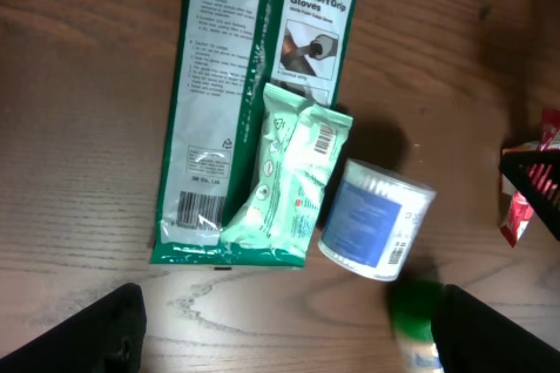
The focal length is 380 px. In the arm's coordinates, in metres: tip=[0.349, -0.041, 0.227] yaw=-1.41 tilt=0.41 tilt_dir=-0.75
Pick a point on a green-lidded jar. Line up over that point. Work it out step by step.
Green-lidded jar: at (415, 294)
Spot straight below the gripper: (192, 158)
Error right in the image ≈ 0.225 m
Error up in the image ≈ -0.160 m
Image right, in the arm's axes = (cos(yaw), sin(yaw)) = (cos(-1.41), sin(-1.41)) = (0.160, -0.987)
Image up, in the arm's axes = (-sin(yaw), cos(yaw)) = (0.987, 0.160)
Move = error right * image right + error up * image up = 0.225 * (0.160, -0.987) + (-0.160) * (0.987, 0.160) = (-0.122, -0.248) m
New position = tip + move = (0.349, -0.041) + (-0.122, -0.248) = (0.227, -0.289) m
Distance to move = sqrt((-0.122)^2 + (-0.248)^2) = 0.276 m
Lined up already (within 0.02 m)? 0.276 >= 0.02, so no
